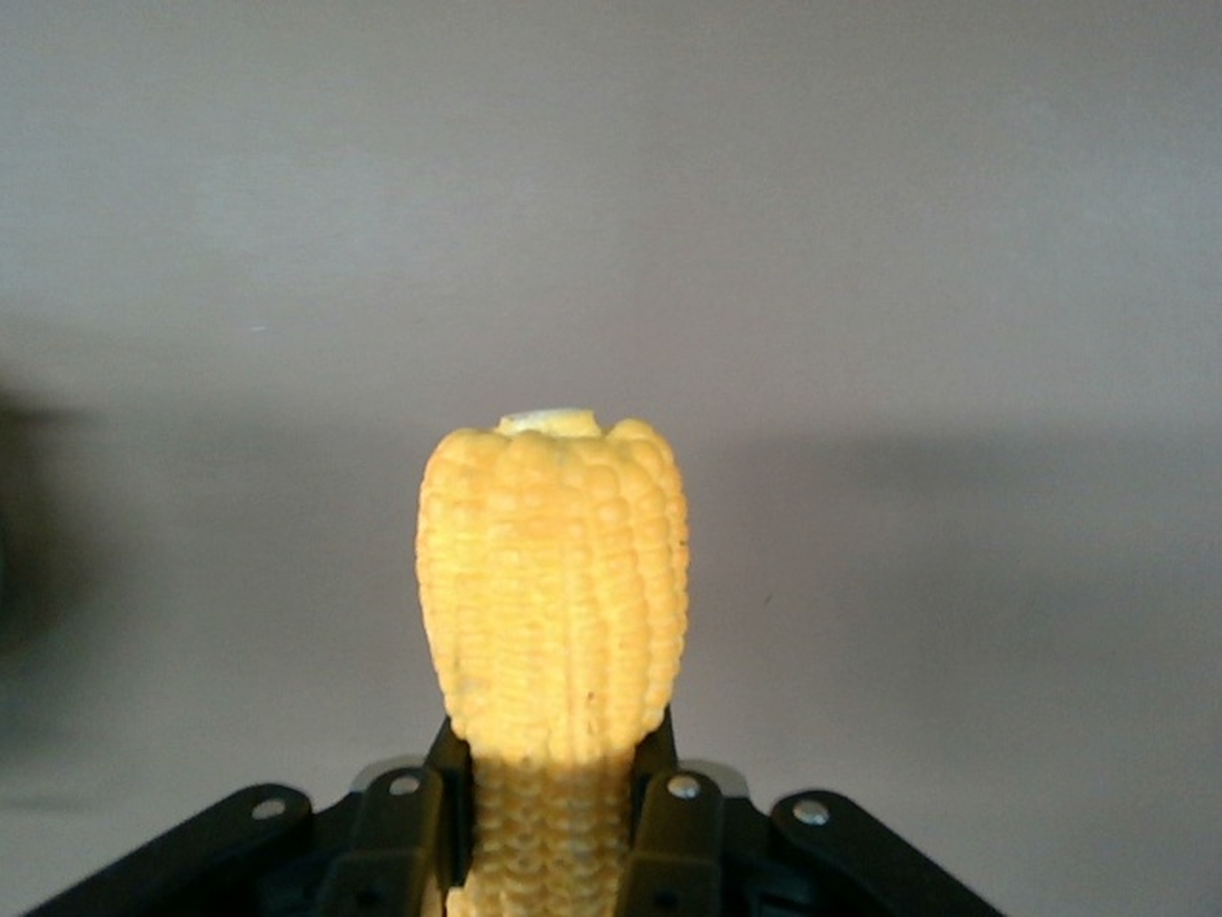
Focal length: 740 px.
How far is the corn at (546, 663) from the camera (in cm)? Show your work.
Actual size ≈ 4.4 cm
Opposite edges: (434, 663), (678, 663)
Size in the image = 678 - 434 = 244 px
Depth = focal length × actual size / size in the image = 740 × 4.4 / 244 = 13.3 cm
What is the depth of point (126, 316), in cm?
35.9
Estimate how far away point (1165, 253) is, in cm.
31.5
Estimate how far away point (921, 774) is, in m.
0.375
